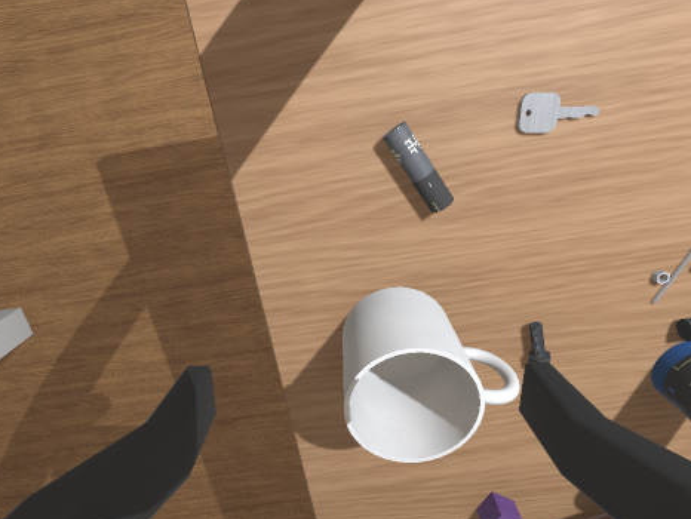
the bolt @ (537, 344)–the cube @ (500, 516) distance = 18 cm.
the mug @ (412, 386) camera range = 36 cm.
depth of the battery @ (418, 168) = 29 cm.
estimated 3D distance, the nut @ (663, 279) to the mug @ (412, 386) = 22 cm.
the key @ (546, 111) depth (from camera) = 29 cm.
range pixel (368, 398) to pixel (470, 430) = 8 cm.
